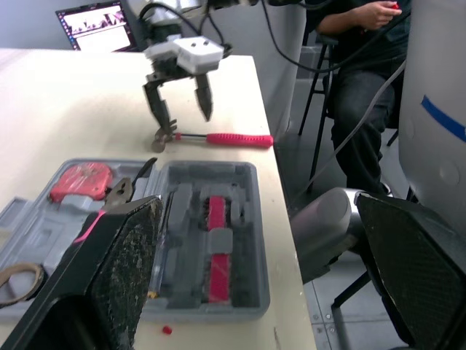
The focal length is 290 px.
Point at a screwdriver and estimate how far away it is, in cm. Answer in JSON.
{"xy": [261, 141], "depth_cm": 42.0}
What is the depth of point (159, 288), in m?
0.24
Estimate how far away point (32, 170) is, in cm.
35.7
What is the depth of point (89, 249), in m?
0.06
